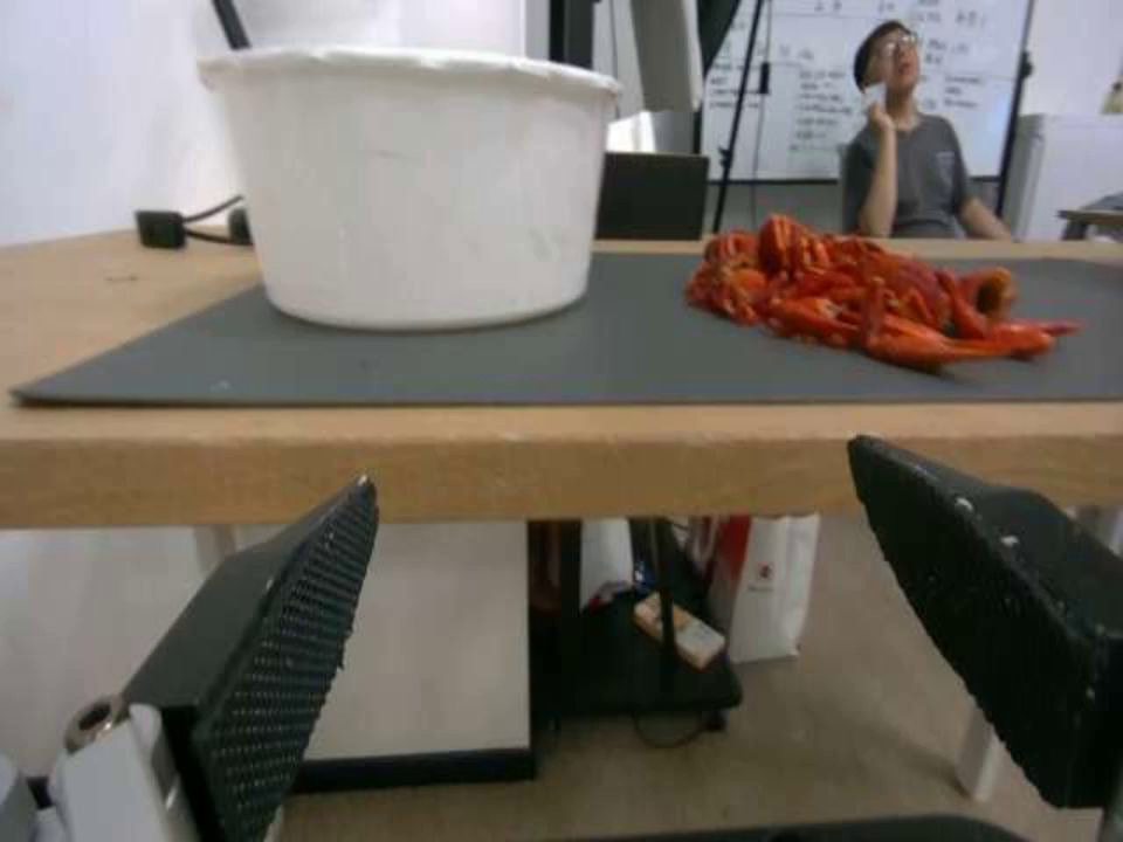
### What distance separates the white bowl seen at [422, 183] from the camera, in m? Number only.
0.238

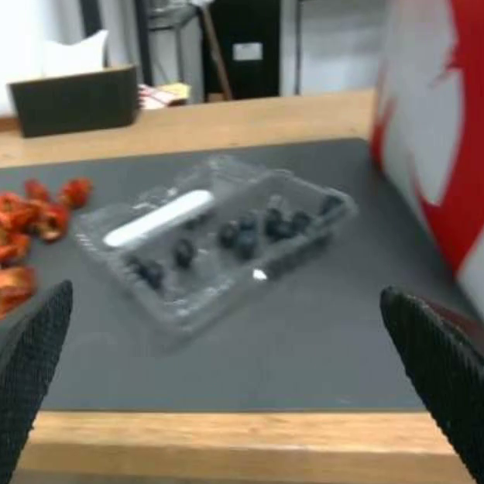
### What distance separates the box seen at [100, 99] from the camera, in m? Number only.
0.695

